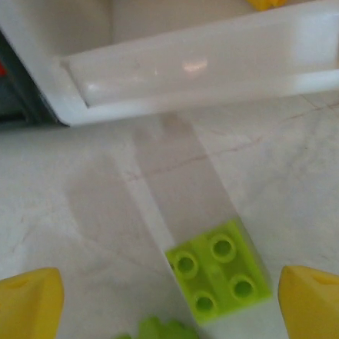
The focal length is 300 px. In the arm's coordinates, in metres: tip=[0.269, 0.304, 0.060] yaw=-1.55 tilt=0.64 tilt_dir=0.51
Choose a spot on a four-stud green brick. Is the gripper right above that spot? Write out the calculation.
Four-stud green brick: at (218, 278)
Spot straight below the gripper: (191, 264)
Offset right in the picture ≈ 0.011 m
Offset up in the picture ≈ -0.005 m
Picture right, in the arm's axes = (cos(yaw), sin(yaw)) = (cos(-1.55), sin(-1.55)) = (0.021, -1.000)
Picture up, in the arm's axes = (-sin(yaw), cos(yaw)) = (1.000, 0.021)
Move = offset right × picture right + offset up × picture up = 0.011 × (0.021, -1.000) + (-0.005) × (1.000, 0.021) = (-0.005, -0.011) m
Target = tip + move = (0.269, 0.304) + (-0.005, -0.011) = (0.264, 0.293) m
Length of the move = √((-0.005)² + (-0.011)²) = 0.012 m
Lined up (within 0.02 m)? 0.012 < 0.02, so yes
